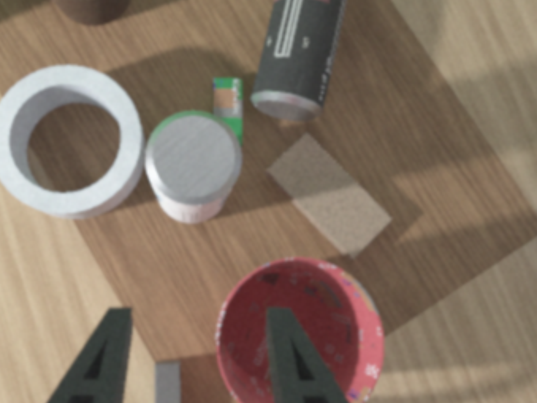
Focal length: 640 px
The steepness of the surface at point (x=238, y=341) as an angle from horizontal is 0°.
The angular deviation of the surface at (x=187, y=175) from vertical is 90°.
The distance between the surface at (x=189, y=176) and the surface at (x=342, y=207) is 16.5 centimetres.
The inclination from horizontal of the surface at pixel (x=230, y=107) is 0°.
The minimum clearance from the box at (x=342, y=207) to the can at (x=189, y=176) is 2.9 centimetres.
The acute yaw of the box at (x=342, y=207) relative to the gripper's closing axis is 46°.
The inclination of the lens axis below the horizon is 80°.
